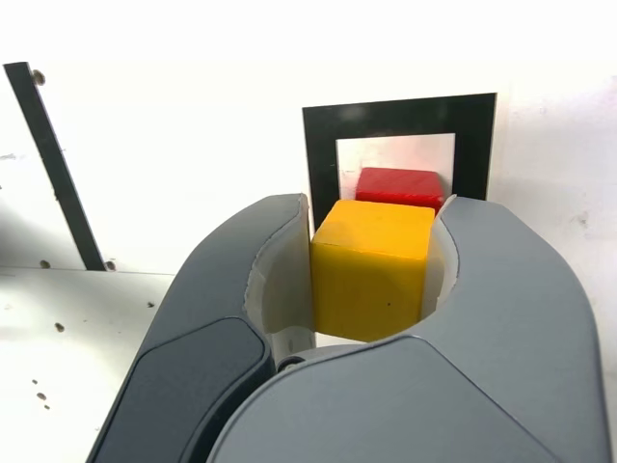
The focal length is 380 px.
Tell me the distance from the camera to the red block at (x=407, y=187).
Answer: 18 cm.
